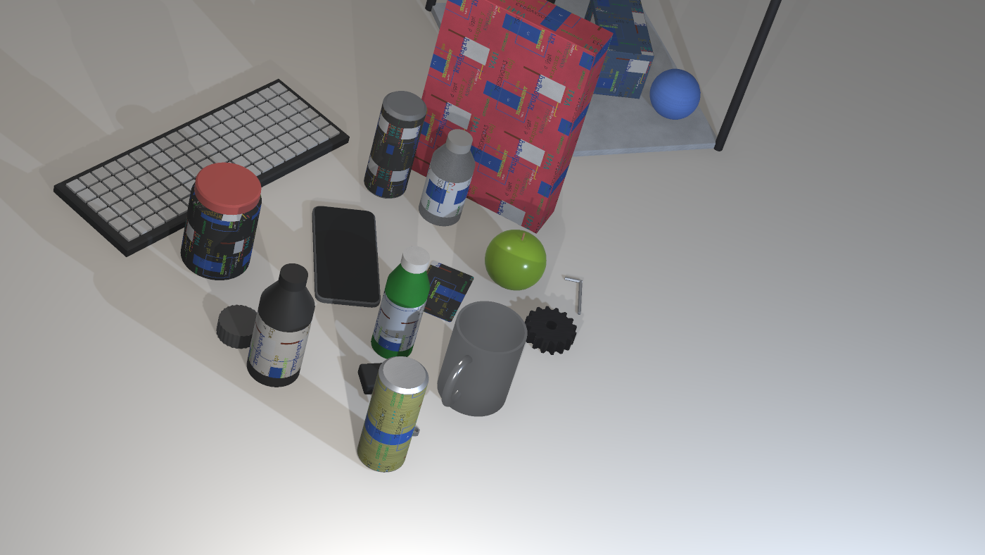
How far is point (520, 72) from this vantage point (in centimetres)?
245.7

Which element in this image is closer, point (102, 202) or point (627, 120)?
point (102, 202)

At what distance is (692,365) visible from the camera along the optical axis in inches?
97.88

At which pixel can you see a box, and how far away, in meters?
(512, 98), 2.484 meters

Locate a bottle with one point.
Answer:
[281, 329]

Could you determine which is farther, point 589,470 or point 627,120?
point 627,120

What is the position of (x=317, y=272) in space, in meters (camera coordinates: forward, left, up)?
(2.444, 0.202, 0.006)

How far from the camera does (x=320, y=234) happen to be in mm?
2490

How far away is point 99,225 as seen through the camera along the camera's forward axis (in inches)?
94.99

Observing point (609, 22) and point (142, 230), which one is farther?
point (609, 22)

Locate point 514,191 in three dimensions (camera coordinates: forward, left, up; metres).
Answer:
(2.564, -0.027, 0.105)

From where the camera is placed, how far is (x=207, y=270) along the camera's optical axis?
2.391 meters

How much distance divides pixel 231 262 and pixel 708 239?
24.60 inches

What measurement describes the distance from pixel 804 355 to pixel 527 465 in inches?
16.55

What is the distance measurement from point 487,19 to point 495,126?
14.5 cm

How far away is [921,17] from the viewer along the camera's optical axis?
311.6cm

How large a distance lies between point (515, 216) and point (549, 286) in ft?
0.366

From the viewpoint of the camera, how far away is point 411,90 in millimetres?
2731

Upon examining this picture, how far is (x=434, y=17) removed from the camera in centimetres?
284.9
